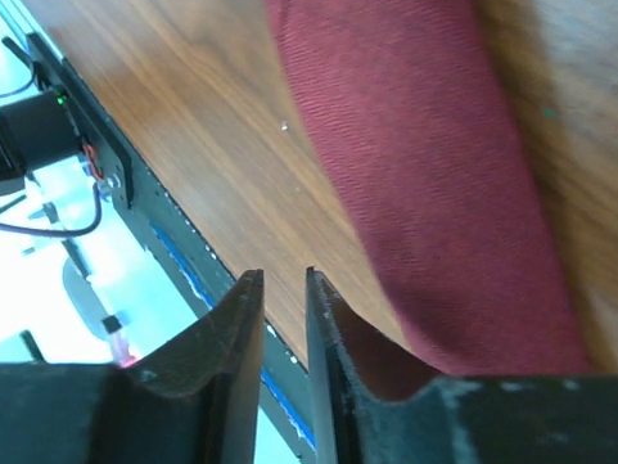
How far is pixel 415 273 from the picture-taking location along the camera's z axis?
0.142 meters

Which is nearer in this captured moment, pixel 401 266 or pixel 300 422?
pixel 401 266

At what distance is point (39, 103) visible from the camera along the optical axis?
1.387 feet

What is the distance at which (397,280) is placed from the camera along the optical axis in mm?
148

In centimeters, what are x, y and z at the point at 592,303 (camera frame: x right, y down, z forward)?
(7.8, 2.0, 14.3)

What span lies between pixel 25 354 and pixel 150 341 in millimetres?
1961

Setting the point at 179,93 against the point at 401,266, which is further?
the point at 179,93

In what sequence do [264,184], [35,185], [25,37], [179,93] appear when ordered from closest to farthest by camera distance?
[264,184], [179,93], [25,37], [35,185]

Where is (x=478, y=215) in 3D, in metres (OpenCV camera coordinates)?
(0.042, -0.004, 0.128)

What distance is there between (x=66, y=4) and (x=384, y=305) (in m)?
0.337

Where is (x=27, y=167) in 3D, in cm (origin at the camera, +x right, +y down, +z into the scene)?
(-24.3, -5.5, 42.2)

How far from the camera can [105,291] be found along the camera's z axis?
798 millimetres

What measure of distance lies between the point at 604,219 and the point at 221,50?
174mm

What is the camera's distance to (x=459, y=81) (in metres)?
0.118

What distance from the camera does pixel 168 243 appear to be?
0.424 meters

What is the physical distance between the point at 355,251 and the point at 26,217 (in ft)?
2.398

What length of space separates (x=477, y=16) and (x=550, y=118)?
0.106ft

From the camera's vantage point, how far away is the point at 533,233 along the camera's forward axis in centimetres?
13.3

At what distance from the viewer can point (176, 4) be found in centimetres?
24.4

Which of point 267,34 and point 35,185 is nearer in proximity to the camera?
point 267,34

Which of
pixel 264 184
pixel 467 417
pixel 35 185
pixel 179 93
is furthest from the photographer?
pixel 35 185

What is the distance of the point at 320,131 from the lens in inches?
5.71

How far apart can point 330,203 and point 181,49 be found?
0.121 metres
